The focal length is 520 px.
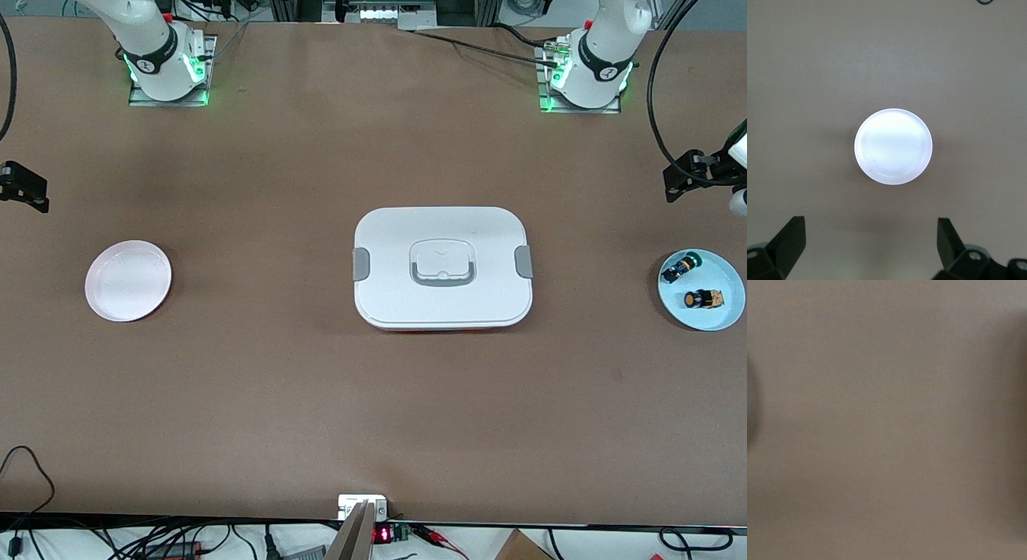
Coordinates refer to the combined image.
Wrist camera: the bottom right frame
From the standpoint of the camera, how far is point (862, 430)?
1.853ft

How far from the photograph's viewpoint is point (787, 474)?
1.888 ft

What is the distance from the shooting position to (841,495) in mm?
578

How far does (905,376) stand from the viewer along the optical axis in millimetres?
553

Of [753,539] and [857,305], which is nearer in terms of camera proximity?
[857,305]

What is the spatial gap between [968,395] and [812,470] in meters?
0.190

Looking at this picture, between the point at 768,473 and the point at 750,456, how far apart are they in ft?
0.090

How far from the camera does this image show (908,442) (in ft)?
1.856

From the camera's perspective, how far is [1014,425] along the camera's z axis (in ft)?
1.836

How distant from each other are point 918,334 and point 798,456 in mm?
188

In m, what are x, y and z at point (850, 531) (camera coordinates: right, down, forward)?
(-0.041, 0.126, 0.585)

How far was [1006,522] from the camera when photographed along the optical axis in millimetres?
579

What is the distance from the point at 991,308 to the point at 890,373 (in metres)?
0.126

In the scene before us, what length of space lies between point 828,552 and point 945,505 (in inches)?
5.67

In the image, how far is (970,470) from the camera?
1.869 ft

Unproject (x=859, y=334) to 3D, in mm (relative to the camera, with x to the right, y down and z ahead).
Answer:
(-30, -91, 546)

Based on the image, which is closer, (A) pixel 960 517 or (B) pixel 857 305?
(B) pixel 857 305

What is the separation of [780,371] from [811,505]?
0.505 ft

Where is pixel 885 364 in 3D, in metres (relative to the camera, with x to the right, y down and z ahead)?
(-0.002, -0.060, 0.551)

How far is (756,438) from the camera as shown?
56.9cm
